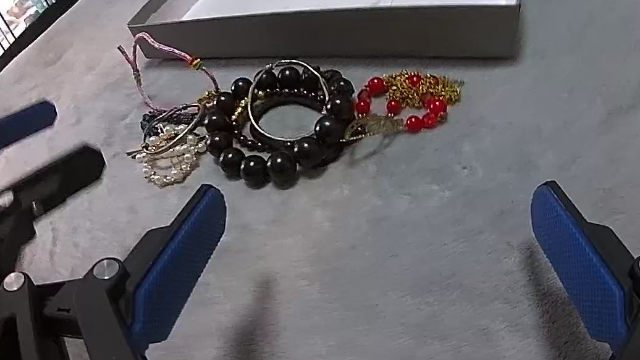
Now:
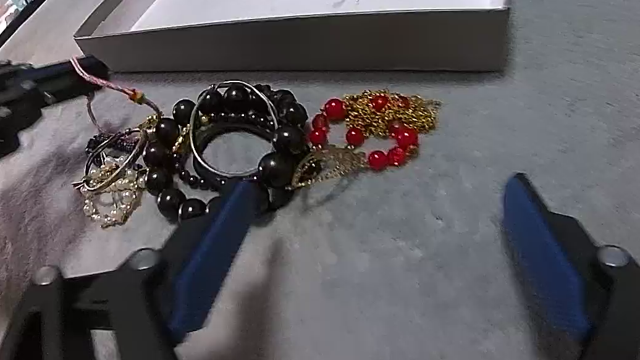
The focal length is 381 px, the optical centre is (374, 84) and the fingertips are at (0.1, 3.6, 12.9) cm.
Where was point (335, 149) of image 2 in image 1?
[377, 117]
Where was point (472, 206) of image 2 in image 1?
[492, 159]
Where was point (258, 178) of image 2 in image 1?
[314, 137]
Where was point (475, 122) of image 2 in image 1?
[493, 96]
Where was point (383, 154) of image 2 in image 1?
[418, 118]
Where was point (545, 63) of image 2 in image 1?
[550, 52]
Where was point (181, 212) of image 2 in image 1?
[243, 166]
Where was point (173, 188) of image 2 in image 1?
[233, 149]
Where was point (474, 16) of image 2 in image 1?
[490, 10]
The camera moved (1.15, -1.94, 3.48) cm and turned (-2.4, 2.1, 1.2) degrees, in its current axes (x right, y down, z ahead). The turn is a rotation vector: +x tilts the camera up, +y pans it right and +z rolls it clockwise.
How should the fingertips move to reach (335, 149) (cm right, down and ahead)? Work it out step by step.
In image 1: (377, 117)
Lens distortion: small
Corrected for the turn = (377, 117) rotated by (2.4, -2.1, -1.2) degrees = (364, 101)
Shift in y = 101 - 149 = -48 px
Pixels from centre = 101 - 84 = 17 px
Depth = (focal length * move down - pixels from centre * move ahead) / shift = (381 * (-1.94) - 17 * 3.48) / (-48) = (-739.14 - 59.16) / (-48) = -798.3 / (-48) = 16.6 cm
Right of the camera = (x - centre x) * depth / focal length = (335 - 374) * 16.6 / 381 = -1.7 cm
Down from the camera = (y - centre y) * depth / focal length = (149 - 84) * 16.6 / 381 = 2.8 cm
Offset = (right, down, depth) - fingertips = (-1.7, 2.8, 16.6) - (0.1, 3.6, 12.9) = (-1.8, -0.8, 3.7) cm
Between the fingers? no
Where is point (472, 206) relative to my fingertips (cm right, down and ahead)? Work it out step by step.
In image 1: (492, 159)
Lens distortion: small
Corrected for the turn = (492, 159) rotated by (2.4, -2.1, -1.2) degrees = (477, 140)
Shift in y = 140 - 206 = -66 px
Pixels from centre = 140 - 84 = 56 px
Depth = (focal length * move down - pixels from centre * move ahead) / shift = (381 * (-1.94) - 56 * 3.48) / (-66) = (-739.14 - 194.88) / (-66) = -934.02 / (-66) = 14.2 cm
Right of the camera ≈ 3.9 cm
Down from the camera ≈ 4.9 cm
Offset = (right, down, depth) - fingertips = (3.9, 4.9, 14.2) - (0.1, 3.6, 12.9) = (3.8, 1.3, 1.3) cm
Between the fingers? maybe
